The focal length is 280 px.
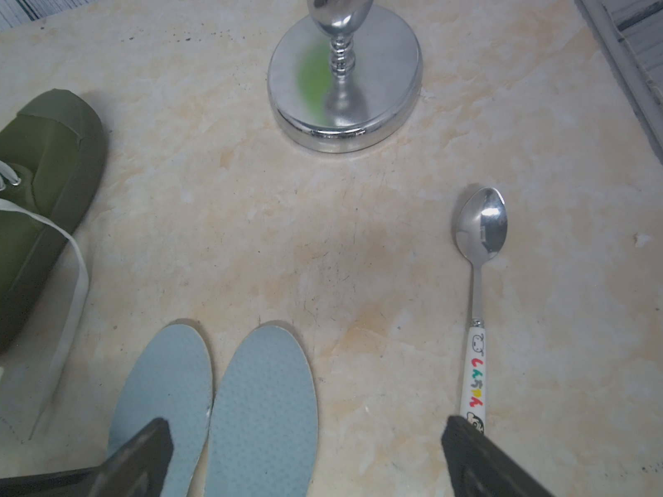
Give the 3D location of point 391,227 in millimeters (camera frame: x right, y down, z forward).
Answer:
(50, -16, 242)

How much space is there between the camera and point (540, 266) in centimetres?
22.4

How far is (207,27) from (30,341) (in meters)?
0.361

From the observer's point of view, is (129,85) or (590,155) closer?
(590,155)

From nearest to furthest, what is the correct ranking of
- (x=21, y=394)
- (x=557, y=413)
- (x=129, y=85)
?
(x=557, y=413), (x=21, y=394), (x=129, y=85)

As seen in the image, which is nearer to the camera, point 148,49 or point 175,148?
point 175,148

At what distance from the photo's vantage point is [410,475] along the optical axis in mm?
191

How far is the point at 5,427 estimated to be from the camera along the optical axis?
214 millimetres

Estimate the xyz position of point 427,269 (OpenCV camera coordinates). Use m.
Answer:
(0.075, 0.017, 0.230)

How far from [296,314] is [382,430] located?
0.101 metres

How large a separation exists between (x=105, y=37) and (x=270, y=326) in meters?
0.401

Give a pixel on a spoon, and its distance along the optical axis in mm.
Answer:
(480,258), 227 mm

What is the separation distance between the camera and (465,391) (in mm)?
197

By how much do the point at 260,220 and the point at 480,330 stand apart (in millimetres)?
194

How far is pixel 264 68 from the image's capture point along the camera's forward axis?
302 millimetres

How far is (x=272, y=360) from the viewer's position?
8.42 inches

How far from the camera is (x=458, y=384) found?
20.5 centimetres

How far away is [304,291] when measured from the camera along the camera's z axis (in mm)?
231
